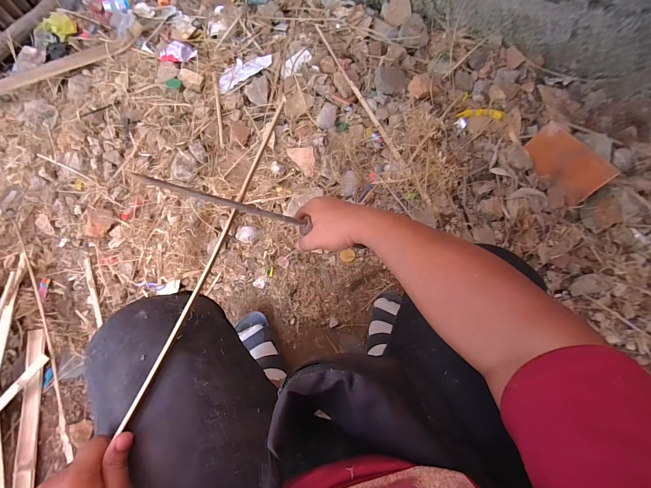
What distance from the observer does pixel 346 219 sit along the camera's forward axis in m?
0.399

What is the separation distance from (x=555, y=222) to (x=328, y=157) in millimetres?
613

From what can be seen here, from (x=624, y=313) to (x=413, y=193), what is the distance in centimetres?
59.6

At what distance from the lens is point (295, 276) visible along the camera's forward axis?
2.596 feet

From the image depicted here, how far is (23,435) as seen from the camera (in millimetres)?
694

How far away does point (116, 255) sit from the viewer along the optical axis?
0.802m

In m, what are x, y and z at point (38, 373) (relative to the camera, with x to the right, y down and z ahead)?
(-0.674, 0.304, 0.727)

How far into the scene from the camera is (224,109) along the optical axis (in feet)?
2.952

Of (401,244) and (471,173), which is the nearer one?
(401,244)

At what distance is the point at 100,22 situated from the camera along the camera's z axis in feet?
3.360

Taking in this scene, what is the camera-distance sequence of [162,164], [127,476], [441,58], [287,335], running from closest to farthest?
[127,476] → [287,335] → [162,164] → [441,58]

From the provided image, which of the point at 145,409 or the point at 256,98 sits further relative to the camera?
the point at 256,98

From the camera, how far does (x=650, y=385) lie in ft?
0.688

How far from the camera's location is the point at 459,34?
39.49 inches

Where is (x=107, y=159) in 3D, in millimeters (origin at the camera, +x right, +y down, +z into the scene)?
(-611, -237, 869)

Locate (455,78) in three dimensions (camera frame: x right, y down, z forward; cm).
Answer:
(39.6, -50.3, 94.3)

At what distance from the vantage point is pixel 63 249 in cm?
81.7

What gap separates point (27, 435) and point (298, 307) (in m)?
0.663

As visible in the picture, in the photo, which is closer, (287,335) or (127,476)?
(127,476)

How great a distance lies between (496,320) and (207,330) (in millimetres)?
331

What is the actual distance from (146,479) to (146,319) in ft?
0.543

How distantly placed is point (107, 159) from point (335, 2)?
0.866 metres

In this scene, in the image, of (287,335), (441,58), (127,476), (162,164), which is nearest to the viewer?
(127,476)
